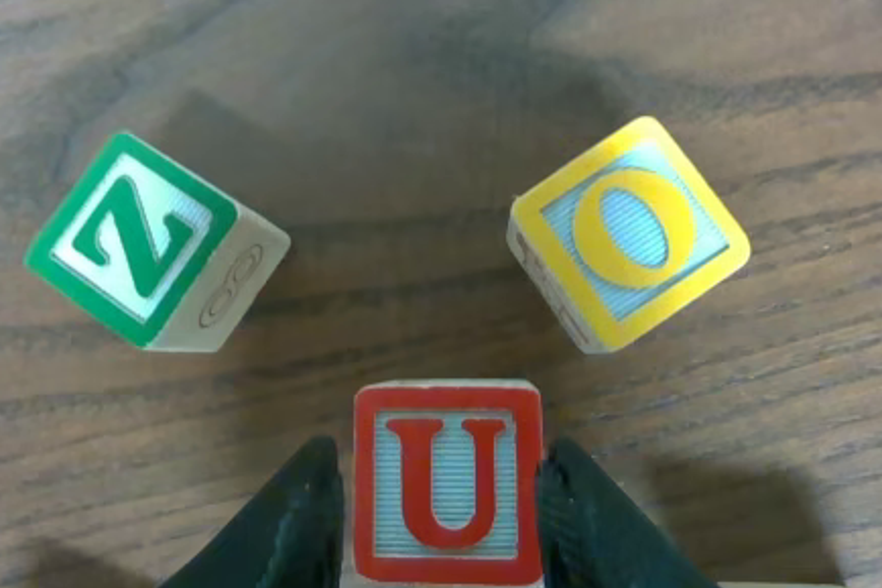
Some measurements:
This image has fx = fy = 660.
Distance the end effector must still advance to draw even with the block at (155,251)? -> 0.031 m
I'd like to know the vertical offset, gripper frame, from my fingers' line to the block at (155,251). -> Up: 0.020 m
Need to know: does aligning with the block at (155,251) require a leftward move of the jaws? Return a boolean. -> True
